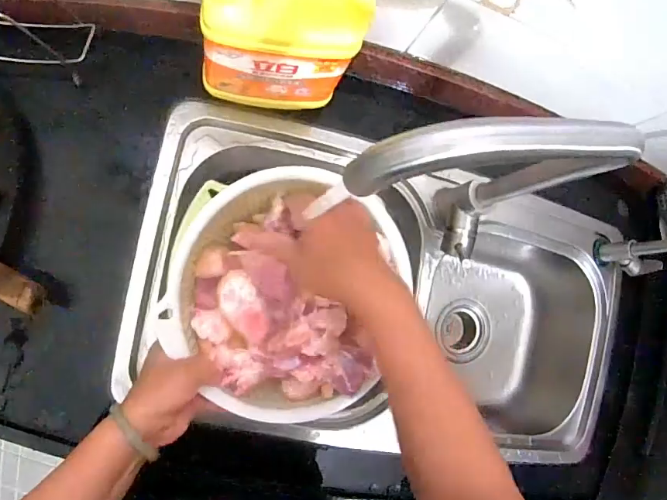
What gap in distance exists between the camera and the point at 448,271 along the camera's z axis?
777 mm

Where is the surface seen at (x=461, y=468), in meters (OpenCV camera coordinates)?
(0.096, 0.153, 0.305)

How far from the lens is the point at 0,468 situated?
1014 millimetres

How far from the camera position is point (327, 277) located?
38.4cm

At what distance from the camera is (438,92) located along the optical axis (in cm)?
57.5

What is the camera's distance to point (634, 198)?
64.8 cm

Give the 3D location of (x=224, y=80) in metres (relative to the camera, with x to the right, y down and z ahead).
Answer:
(-0.110, -0.180, 0.469)

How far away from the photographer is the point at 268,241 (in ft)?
1.423

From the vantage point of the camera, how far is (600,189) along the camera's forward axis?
0.648 metres

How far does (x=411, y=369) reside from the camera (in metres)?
0.336

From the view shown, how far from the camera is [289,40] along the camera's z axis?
1.271ft

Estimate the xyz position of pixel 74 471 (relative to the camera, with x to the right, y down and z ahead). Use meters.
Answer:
(-0.193, 0.170, 0.295)

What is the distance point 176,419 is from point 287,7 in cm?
35.6
